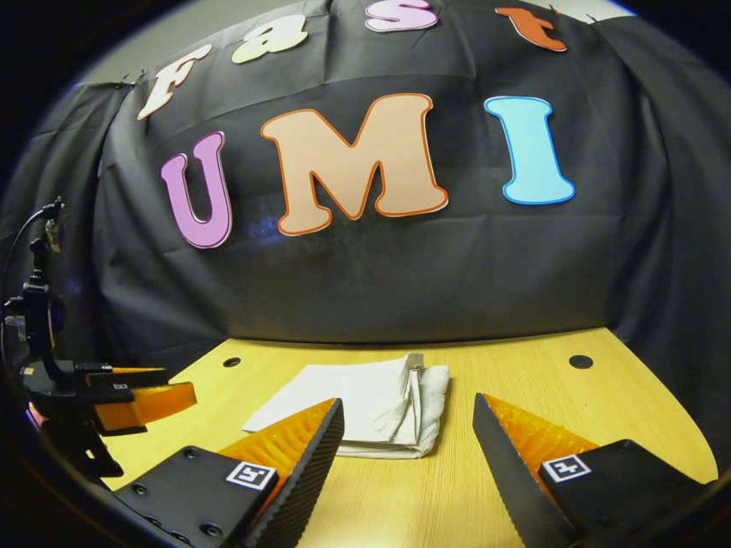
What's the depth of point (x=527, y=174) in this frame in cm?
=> Point (x=527, y=174) sits 44.0 cm from the camera.
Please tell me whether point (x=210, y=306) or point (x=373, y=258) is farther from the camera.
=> Checking point (x=210, y=306) against point (x=373, y=258), the farther from the camera turns out to be point (x=210, y=306).
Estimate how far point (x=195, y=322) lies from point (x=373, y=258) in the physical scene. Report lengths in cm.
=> Between point (x=373, y=258) and point (x=195, y=322), the distance is 61.0 cm.
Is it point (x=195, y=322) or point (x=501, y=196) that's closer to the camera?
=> Looking at point (x=195, y=322) and point (x=501, y=196), the camera sits closer to point (x=501, y=196).
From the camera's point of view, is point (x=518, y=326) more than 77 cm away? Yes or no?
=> no
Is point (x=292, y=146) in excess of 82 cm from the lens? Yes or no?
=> no
